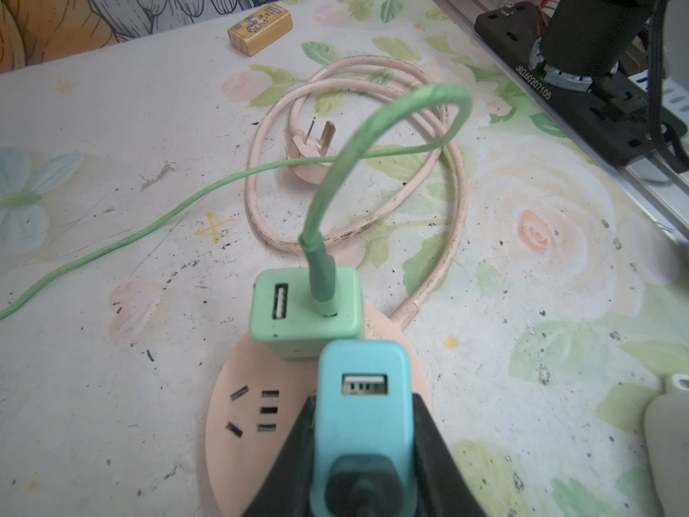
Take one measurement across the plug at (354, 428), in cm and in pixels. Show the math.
Physical size ≈ 2.6 cm
Edge pixels: (314, 428), (414, 428)
Apparent size = 414 - 314 = 100 px
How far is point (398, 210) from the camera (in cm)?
21.0
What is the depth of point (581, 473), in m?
0.143
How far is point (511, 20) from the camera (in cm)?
29.0
